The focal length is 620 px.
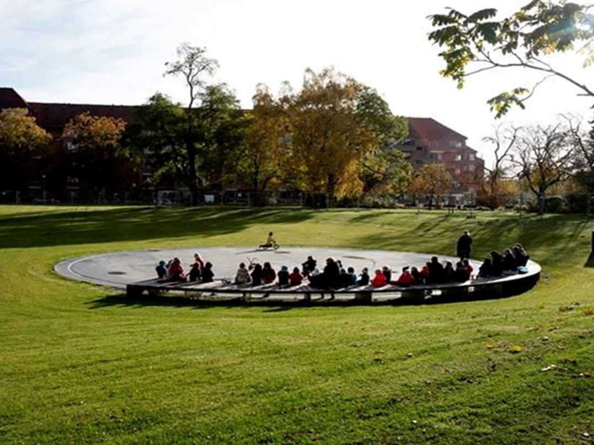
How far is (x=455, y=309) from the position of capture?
17413mm

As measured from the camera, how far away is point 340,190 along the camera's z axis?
2504 inches

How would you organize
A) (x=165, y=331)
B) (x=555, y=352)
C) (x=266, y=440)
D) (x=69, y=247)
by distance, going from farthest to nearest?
1. (x=69, y=247)
2. (x=165, y=331)
3. (x=555, y=352)
4. (x=266, y=440)

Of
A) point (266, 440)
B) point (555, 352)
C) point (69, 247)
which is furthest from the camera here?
point (69, 247)

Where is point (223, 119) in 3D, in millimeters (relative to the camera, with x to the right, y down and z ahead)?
(-8315, -11711, 69733)

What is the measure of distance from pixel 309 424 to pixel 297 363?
93.8 inches

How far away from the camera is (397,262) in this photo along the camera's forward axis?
29.7 m

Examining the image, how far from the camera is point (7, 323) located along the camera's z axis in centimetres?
1585

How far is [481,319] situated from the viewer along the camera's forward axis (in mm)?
12799

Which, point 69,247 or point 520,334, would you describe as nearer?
point 520,334

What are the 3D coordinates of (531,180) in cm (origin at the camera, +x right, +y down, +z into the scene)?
(2816, -509, 7661)

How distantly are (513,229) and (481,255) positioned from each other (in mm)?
9225

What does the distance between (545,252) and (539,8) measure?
2735 centimetres

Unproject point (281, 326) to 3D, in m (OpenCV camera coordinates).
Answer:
(-0.36, 2.32, 13.75)

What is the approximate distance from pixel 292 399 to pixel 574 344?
426 centimetres

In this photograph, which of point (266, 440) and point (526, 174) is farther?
point (526, 174)

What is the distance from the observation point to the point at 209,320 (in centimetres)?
1604

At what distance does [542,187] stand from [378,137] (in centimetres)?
1847

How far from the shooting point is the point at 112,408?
7724 mm

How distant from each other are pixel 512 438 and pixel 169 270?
17764 millimetres

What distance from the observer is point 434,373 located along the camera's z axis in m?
8.12

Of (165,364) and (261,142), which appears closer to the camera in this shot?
(165,364)

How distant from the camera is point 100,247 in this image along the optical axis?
34.0 metres
